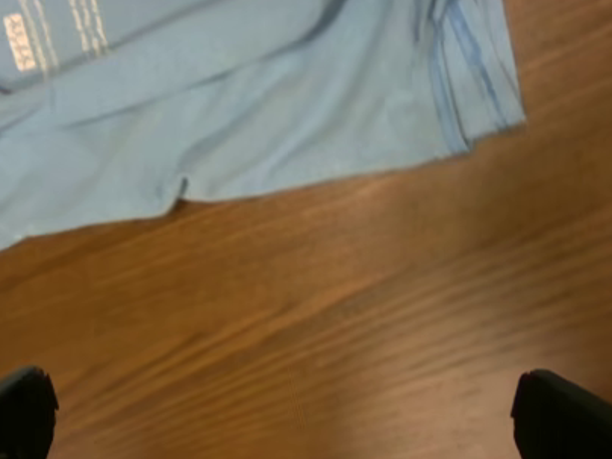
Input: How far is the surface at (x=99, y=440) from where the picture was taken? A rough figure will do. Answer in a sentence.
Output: The camera is separated from the surface at (x=99, y=440) by 40 centimeters.
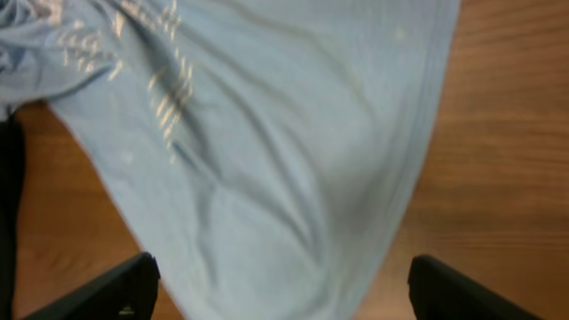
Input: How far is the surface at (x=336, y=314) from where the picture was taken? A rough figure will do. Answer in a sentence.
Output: The camera is separated from the surface at (x=336, y=314) by 28 centimeters.
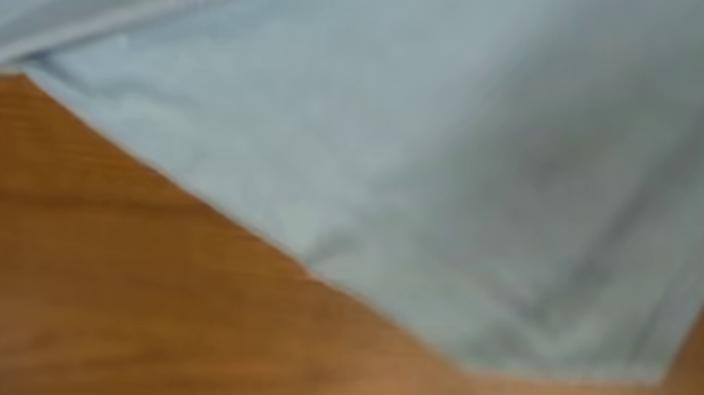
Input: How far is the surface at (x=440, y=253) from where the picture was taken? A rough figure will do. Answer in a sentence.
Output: The camera is separated from the surface at (x=440, y=253) by 30 centimeters.
